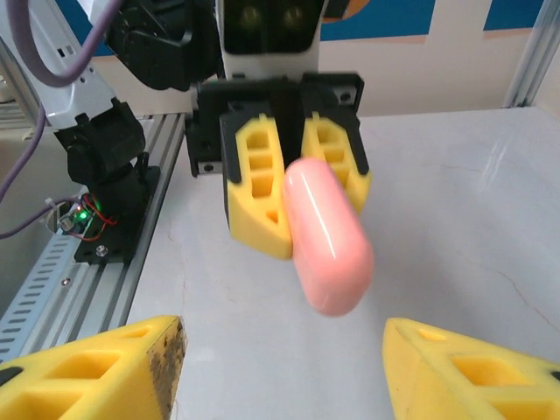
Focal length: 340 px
- Figure out the distance from the fingertips to the case. I need it in metres. No need to be exact.
= 0.04
